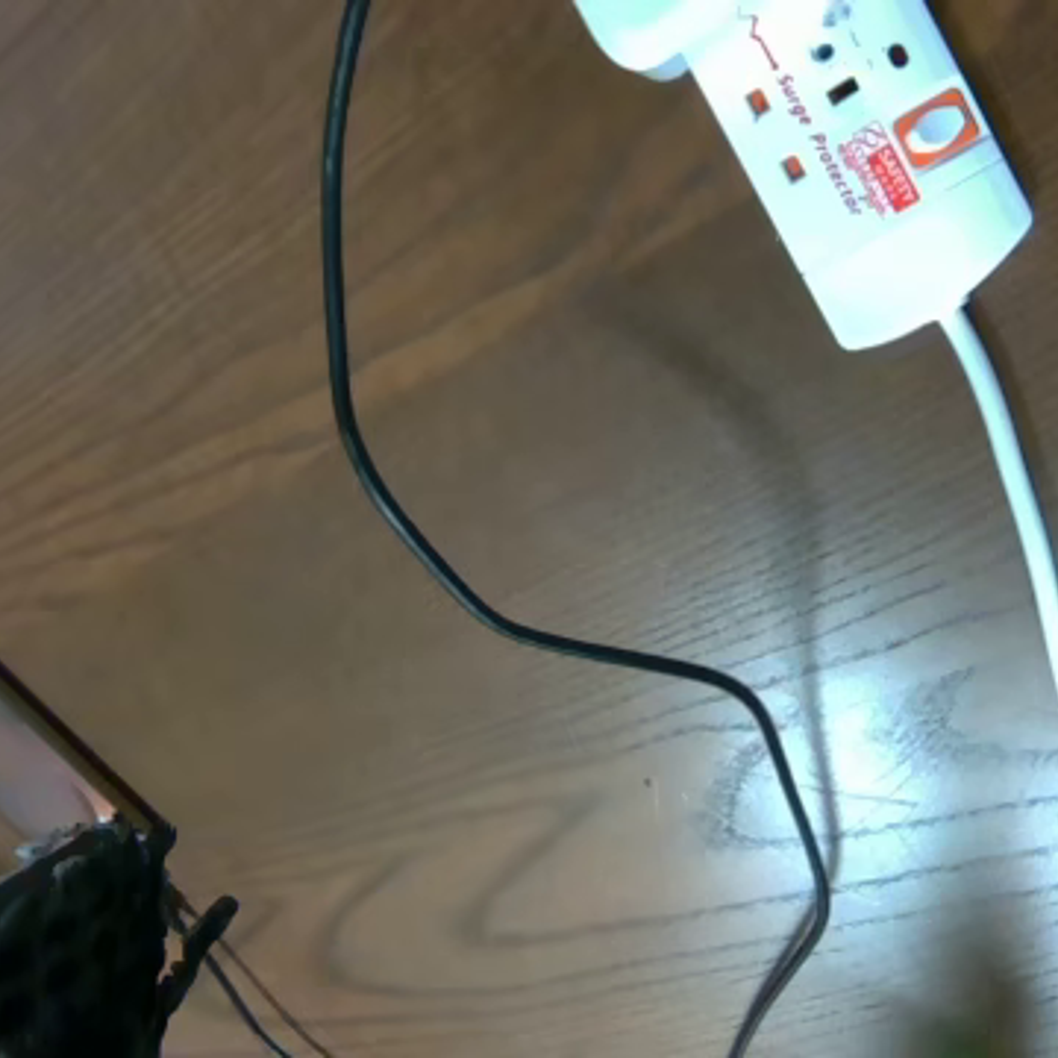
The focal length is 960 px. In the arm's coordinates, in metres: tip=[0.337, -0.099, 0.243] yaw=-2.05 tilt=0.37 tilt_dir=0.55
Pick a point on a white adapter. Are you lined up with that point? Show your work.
White adapter: at (836, 89)
Where the gripper would land: (844, 458)
Offset right in the image ≈ -0.006 m
Offset up in the image ≈ 0.115 m
Image right, in the arm's axes = (cos(yaw), sin(yaw)) = (cos(-2.05), sin(-2.05)) = (-0.461, -0.887)
Image up, in the arm's axes = (-sin(yaw), cos(yaw)) = (0.887, -0.461)
Move = offset right · image right + offset up · image up = -0.006 · (-0.461, -0.887) + 0.115 · (0.887, -0.461) = (0.105, -0.048) m
New position = tip + move = (0.337, -0.099) + (0.105, -0.048) = (0.442, -0.147) m
Distance to move = √(0.105² + (-0.048)²) = 0.115 m
Lined up (within 0.02 m)? 0.115 ≥ 0.02, so no
